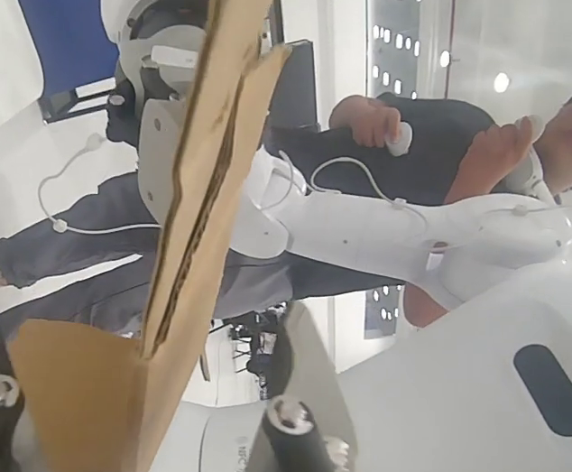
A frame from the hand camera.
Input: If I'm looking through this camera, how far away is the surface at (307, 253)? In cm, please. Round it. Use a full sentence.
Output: The distance from the camera to the surface at (307, 253) is 66 centimetres.
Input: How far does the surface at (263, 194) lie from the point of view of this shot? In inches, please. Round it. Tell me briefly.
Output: The surface at (263, 194) is at a depth of 23 inches.
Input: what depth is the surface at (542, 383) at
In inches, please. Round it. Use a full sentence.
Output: The surface at (542, 383) lies at roughly 13 inches from the camera.
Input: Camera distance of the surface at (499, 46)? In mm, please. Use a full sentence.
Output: Measured from the camera, the surface at (499, 46) is 6550 millimetres away.
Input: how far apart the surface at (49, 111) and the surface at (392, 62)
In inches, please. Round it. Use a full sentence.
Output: A straight line from the surface at (49, 111) to the surface at (392, 62) would be 217 inches long.
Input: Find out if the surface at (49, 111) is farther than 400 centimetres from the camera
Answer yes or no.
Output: no
